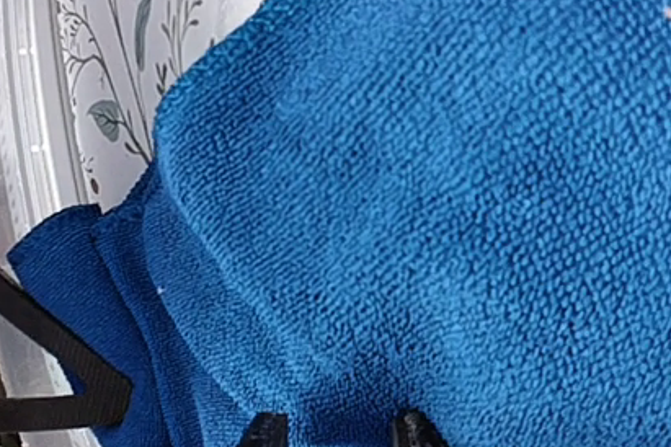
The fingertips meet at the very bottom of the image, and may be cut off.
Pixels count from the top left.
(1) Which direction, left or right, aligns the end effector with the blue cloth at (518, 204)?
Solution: Right.
